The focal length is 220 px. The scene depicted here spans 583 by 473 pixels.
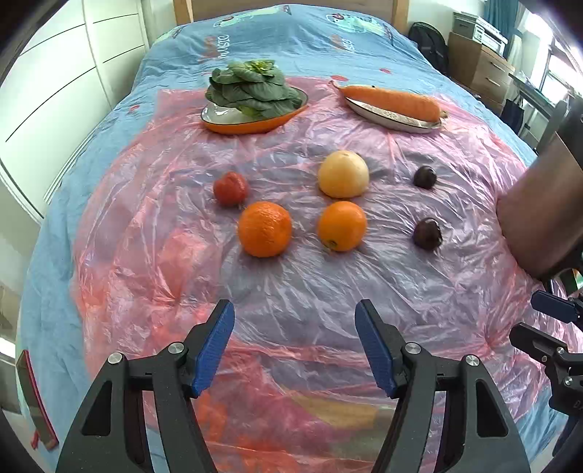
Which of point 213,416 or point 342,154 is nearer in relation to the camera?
point 213,416

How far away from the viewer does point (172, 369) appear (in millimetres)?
60

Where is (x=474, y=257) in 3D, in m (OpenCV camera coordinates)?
(0.184, 0.012, 0.170)

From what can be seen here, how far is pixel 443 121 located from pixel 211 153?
397 millimetres

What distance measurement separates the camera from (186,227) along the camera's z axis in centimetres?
18.6

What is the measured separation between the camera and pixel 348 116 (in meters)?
0.286

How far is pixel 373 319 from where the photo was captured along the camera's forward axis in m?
0.093

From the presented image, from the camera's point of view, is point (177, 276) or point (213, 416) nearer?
point (213, 416)

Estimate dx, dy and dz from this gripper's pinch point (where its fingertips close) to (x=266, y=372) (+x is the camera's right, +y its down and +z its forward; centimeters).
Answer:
(-1.7, 5.0, 0.1)

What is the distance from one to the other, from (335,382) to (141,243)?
0.190m

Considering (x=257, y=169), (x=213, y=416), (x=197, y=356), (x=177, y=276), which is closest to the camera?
(x=197, y=356)

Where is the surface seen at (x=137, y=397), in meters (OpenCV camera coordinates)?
(-0.058, 0.057, 0.053)

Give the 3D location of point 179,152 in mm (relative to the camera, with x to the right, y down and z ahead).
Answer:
(-147, -121, 246)

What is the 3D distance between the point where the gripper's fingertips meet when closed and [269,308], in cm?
3.1

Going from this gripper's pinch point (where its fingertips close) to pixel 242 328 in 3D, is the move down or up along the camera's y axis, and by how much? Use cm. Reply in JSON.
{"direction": "down", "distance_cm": 2.3}

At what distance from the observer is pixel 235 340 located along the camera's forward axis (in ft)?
0.462

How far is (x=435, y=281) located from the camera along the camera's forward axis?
0.162 metres

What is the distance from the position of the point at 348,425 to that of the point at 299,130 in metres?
0.301

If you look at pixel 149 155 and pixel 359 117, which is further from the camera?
pixel 359 117

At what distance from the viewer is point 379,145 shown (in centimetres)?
24.9

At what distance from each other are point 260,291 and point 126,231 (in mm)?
138

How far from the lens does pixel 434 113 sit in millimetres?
281

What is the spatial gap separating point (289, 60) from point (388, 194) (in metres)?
0.588

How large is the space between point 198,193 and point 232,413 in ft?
0.648

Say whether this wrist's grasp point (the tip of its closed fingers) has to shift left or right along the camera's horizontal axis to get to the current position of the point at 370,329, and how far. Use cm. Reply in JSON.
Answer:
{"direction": "right", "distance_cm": 3.5}

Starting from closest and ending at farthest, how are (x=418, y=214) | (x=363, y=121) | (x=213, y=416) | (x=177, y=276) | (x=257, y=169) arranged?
1. (x=213, y=416)
2. (x=177, y=276)
3. (x=418, y=214)
4. (x=257, y=169)
5. (x=363, y=121)

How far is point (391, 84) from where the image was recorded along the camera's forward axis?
1.366 feet
